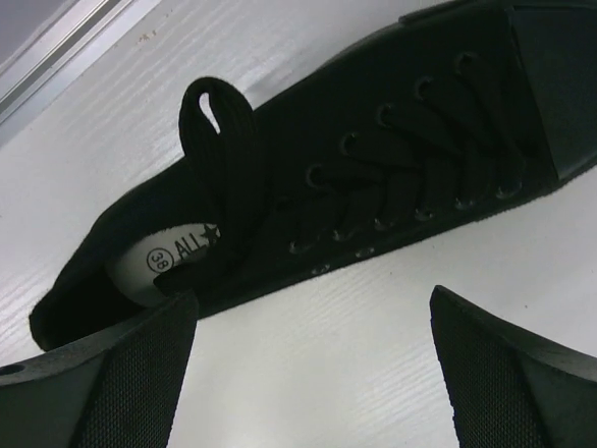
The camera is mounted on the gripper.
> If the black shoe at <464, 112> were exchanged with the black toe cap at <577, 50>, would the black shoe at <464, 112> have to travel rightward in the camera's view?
Yes.
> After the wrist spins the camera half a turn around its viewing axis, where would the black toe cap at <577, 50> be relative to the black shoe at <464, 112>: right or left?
Left.
